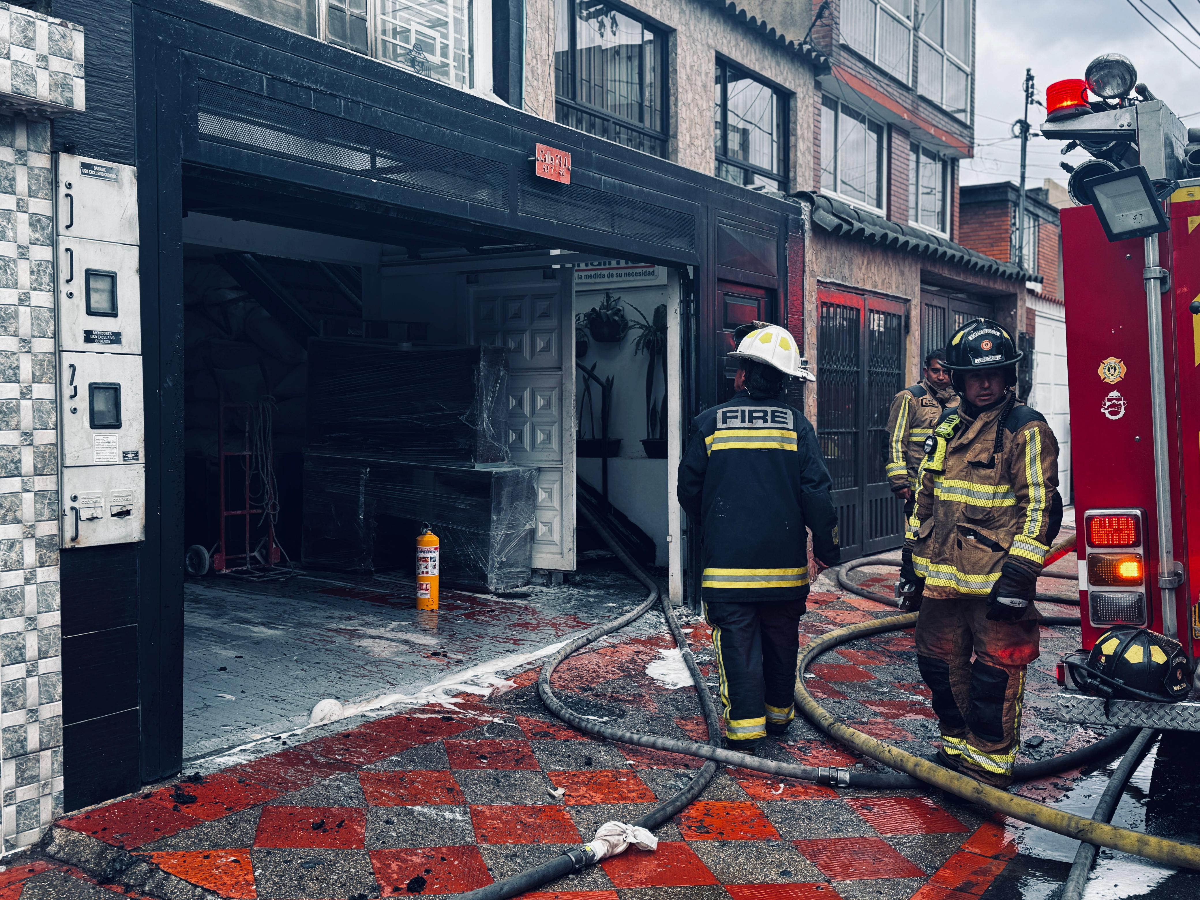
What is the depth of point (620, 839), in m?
3.61
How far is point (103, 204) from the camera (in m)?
3.64
